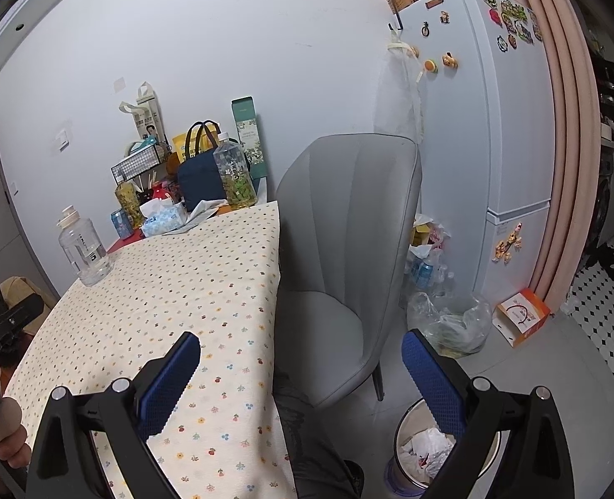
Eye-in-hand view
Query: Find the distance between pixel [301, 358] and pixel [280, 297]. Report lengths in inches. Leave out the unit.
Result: 10
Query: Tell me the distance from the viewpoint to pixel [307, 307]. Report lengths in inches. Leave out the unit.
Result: 29
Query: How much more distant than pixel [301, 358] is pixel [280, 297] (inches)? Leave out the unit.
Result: 8
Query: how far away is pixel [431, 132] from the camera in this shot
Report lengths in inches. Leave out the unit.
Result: 36
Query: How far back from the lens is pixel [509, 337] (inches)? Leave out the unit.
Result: 33
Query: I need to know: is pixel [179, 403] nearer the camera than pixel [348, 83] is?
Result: Yes.
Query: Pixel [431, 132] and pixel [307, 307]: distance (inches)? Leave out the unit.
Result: 35
